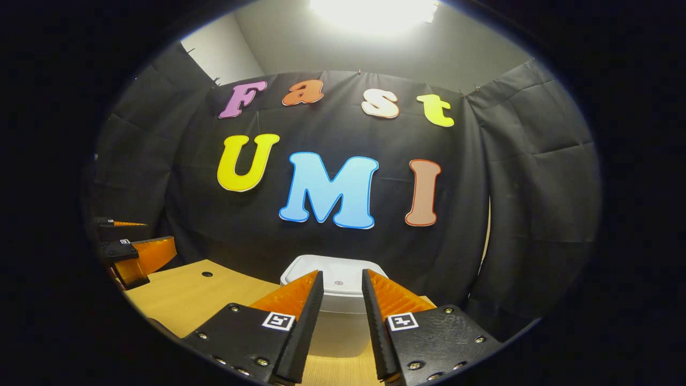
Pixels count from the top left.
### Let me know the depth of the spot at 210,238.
62.1 centimeters

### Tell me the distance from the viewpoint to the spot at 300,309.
7.6 centimeters

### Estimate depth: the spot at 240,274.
65.0 centimeters

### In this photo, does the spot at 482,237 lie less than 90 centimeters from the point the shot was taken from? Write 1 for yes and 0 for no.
1

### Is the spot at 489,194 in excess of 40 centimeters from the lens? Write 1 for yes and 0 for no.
1

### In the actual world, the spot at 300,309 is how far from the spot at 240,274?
83.3 centimeters

